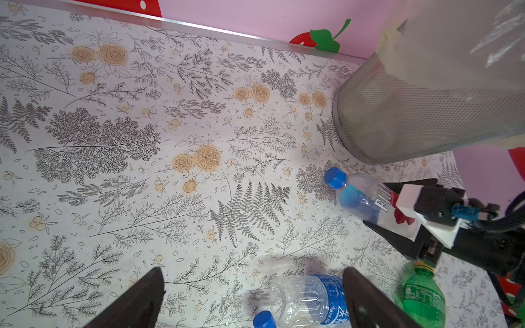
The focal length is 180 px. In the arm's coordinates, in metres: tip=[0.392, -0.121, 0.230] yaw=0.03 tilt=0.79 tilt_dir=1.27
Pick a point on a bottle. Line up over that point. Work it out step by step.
Bottle: pixel (423, 298)
Spot straight below the gripper: (214, 240)
Error right in the image ≈ 0.393 m
Error up in the image ≈ -0.106 m
Image right, in the arm's axes = (cos(yaw), sin(yaw)) = (cos(0.03), sin(0.03)) = (1.000, 0.030)
Image up, in the arm's axes = (-sin(yaw), cos(yaw)) = (-0.030, 1.000)
Move = error right · image right + error up · image up = 0.393 · (1.000, 0.030) + (-0.106) · (-0.030, 1.000) = (0.396, -0.094) m
Target = tip + move = (0.392, -0.121) + (0.396, -0.094) = (0.788, -0.215) m
Distance to move = √(0.396² + (-0.094)²) = 0.407 m
Lined up before moving (within 0.02 m)? 0.407 ≥ 0.02, so no
